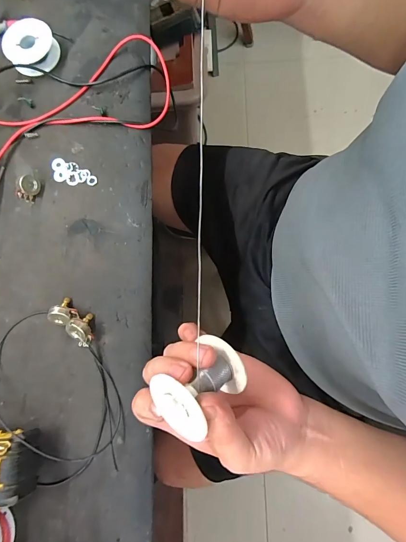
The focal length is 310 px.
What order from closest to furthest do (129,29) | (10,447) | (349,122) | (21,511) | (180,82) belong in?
(10,447) < (21,511) < (129,29) < (180,82) < (349,122)

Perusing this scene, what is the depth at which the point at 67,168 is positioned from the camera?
1.170ft

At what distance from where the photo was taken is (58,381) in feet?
1.075

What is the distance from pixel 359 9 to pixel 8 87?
0.400 meters

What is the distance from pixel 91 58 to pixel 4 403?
41.5 centimetres

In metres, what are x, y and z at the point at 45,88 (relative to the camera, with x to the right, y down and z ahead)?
(-0.197, -0.228, 0.371)

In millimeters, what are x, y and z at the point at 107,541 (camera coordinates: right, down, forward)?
(-93, 259, 312)

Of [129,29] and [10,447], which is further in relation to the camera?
[129,29]

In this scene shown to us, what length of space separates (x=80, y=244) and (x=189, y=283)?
74.9cm

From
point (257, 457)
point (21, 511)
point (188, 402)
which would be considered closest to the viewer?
point (188, 402)

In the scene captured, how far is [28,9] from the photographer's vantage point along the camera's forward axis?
1.265ft

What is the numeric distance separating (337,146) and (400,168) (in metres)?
1.193

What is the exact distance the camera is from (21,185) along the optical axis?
33.6cm

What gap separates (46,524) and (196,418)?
0.751ft

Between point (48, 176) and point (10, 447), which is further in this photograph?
point (48, 176)

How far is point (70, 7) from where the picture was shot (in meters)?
0.385

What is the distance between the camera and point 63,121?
0.364 m

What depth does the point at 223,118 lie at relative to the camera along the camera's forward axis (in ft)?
3.881

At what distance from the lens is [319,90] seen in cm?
111.5

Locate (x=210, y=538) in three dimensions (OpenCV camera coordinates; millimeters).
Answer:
(22, 832, 1023)

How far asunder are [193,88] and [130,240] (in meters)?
0.607

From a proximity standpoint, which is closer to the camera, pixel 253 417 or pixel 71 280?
pixel 253 417

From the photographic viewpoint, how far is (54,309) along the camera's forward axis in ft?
1.034
